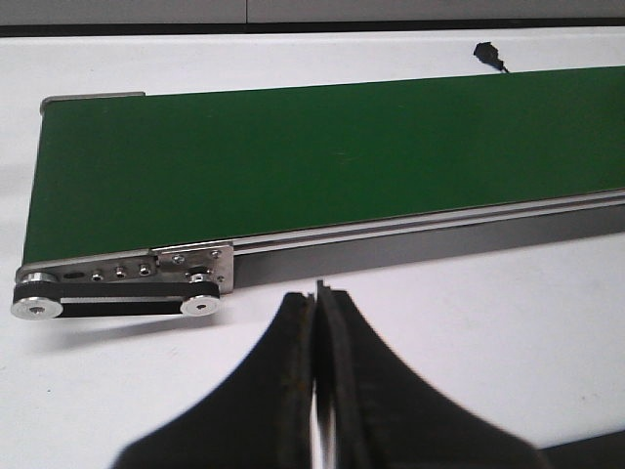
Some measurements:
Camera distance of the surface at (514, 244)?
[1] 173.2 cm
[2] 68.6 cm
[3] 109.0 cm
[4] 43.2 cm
[4] 43.2 cm
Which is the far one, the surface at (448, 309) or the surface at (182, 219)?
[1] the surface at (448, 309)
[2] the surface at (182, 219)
[1] the surface at (448, 309)
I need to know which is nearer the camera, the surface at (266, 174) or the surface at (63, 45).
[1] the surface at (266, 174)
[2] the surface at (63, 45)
[1] the surface at (266, 174)
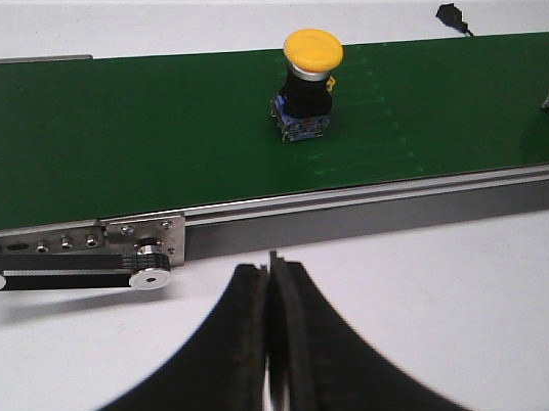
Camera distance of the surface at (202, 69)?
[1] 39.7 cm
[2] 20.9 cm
[1] 39.7 cm
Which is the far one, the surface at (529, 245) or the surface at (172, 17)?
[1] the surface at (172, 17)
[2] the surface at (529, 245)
[1] the surface at (172, 17)
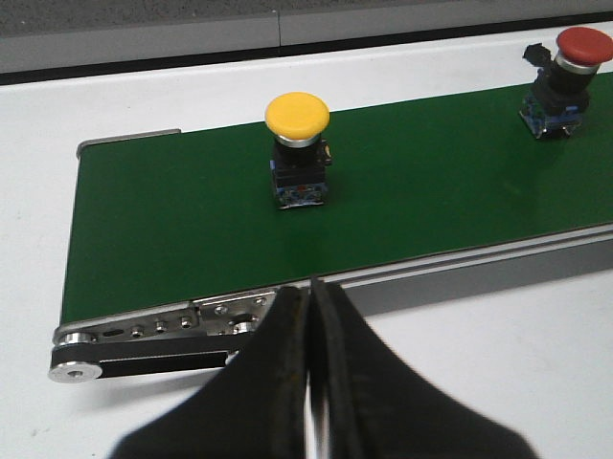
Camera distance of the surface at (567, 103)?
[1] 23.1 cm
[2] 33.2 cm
[2] 33.2 cm
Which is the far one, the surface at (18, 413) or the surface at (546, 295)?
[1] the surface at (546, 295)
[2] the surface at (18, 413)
[1] the surface at (546, 295)
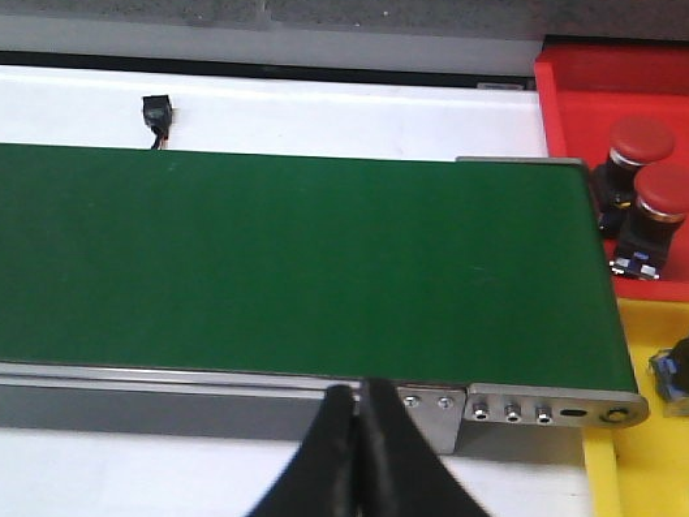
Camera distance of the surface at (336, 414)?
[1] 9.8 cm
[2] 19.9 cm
[1] 9.8 cm
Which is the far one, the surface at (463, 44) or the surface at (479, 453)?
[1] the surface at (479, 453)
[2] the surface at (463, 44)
[2] the surface at (463, 44)
